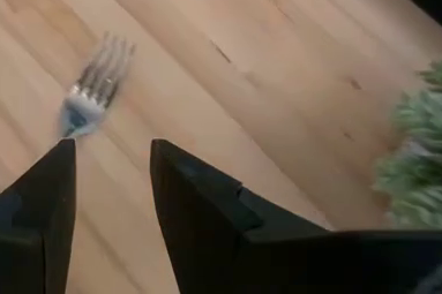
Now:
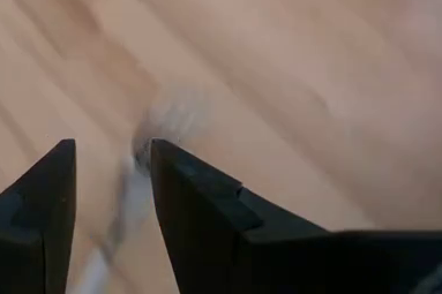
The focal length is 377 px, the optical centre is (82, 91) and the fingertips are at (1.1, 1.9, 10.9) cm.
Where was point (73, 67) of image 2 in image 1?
[23, 19]
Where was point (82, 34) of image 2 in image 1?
out of view
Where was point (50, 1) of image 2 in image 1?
out of view
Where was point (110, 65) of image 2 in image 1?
[56, 19]
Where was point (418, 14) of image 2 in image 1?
out of view
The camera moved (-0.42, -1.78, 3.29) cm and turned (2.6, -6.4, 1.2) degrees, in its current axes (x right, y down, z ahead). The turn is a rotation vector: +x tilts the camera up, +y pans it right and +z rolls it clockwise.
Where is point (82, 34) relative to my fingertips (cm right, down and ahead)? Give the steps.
Match in image 1: out of view, so can't triangulate
Depth ≈ 19.0 cm
Right of the camera = (x - centre x) × depth / focal length = (82 - 82) × 19.0 / 377 = 0.0 cm
Down from the camera = (y - centre y) × depth / focal length = (34 - 91) × 19.0 / 377 = -2.9 cm
From the fingertips = (right, down, depth) - fingertips = (0.0, -2.9, 19.0) - (1.1, 1.9, 10.9) = (-1.1, -4.8, 8.1) cm
If I closed now, would that point be between the fingertips? no
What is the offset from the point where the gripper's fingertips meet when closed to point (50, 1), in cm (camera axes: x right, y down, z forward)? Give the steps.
Match in image 1: out of view, so can't triangulate
Depth ≈ 19.7 cm
Right of the camera = (x - centre x) × depth / focal length = (50 - 82) × 19.7 / 377 = -1.7 cm
Down from the camera = (y - centre y) × depth / focal length = (1 - 91) × 19.7 / 377 = -4.7 cm
From the fingertips = (right, down, depth) - fingertips = (-1.7, -4.7, 19.7) - (1.1, 1.9, 10.9) = (-2.8, -6.6, 8.8) cm
If I closed now, would that point be between the fingertips? no
